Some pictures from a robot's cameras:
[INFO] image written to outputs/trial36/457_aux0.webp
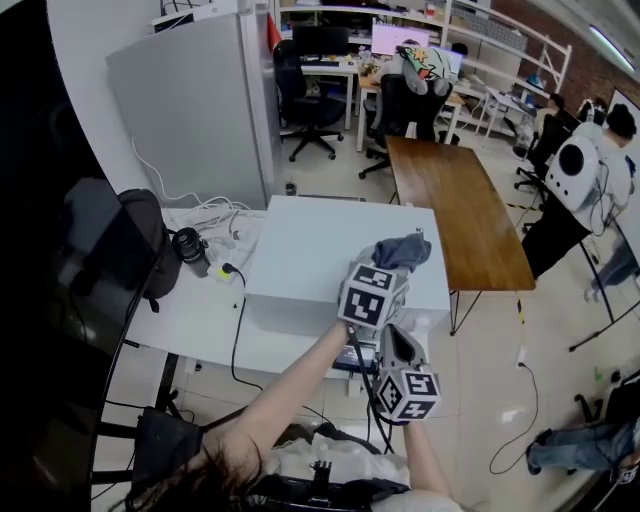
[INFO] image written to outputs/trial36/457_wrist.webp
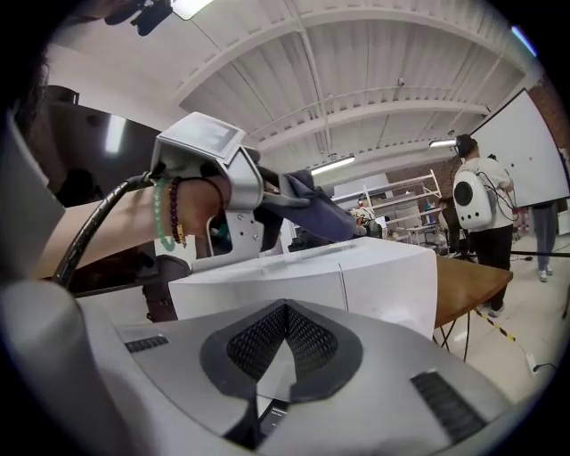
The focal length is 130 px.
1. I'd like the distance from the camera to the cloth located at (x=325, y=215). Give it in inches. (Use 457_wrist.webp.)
8.1 in from the camera.
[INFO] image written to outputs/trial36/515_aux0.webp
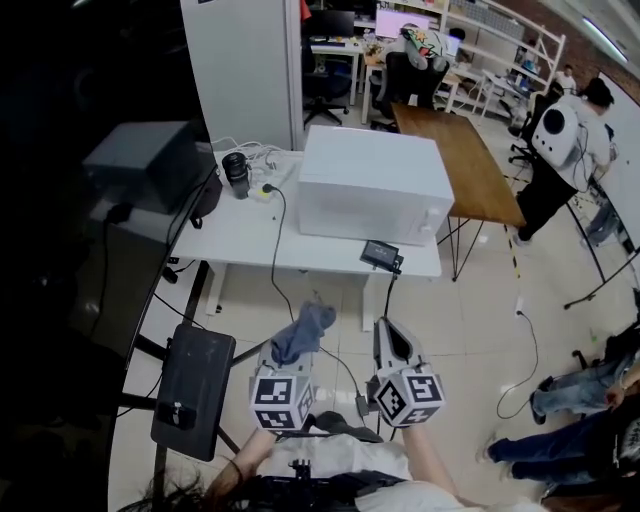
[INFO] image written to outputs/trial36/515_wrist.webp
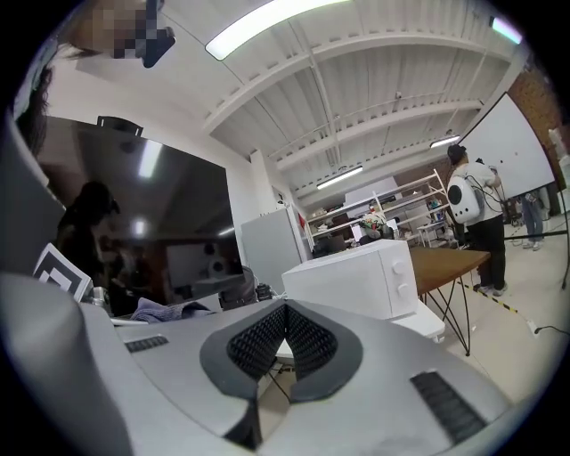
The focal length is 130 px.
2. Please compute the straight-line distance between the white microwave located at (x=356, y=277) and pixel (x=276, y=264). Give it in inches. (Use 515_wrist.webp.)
Around 32.8 in, point to point.
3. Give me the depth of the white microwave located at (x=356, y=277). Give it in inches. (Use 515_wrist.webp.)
The depth is 15.7 in.
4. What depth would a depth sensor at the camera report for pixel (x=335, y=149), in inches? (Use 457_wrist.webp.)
Roughly 110.0 in.
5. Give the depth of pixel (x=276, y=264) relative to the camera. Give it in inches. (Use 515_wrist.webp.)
Roughly 45.4 in.
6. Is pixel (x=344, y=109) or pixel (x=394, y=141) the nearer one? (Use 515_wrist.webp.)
Pixel (x=344, y=109) is nearer.
